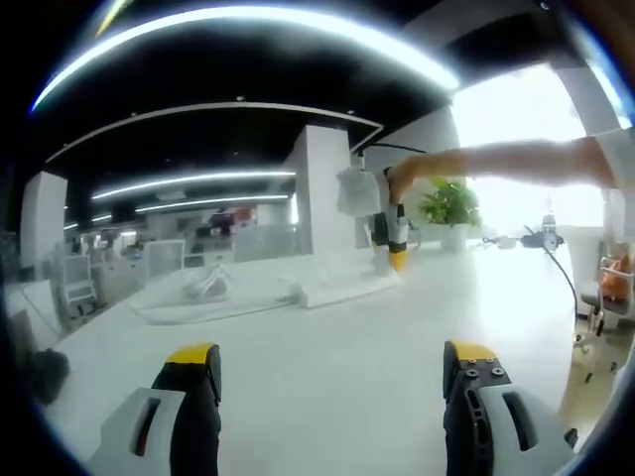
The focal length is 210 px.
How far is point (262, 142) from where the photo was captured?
130.65 inches

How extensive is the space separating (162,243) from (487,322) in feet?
6.826

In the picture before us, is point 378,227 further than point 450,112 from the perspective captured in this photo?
No

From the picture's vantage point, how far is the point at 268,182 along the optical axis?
14.602 feet

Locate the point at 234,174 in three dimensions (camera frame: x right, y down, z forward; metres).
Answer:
(-1.939, -1.593, 3.981)

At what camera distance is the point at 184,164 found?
338.0 centimetres

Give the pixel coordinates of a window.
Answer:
[526,130]

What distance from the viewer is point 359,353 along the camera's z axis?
185 millimetres

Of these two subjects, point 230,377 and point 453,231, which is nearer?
point 230,377

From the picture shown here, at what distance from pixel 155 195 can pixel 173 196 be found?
0.470m

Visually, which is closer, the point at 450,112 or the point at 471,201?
the point at 471,201

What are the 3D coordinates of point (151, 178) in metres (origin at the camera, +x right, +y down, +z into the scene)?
(-3.776, -1.512, 3.183)

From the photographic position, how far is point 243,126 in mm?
2719

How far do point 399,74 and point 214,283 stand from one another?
8.850ft

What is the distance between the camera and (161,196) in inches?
134.36

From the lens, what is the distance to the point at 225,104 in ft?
6.466

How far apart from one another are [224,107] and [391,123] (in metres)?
2.404

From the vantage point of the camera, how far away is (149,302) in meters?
0.325
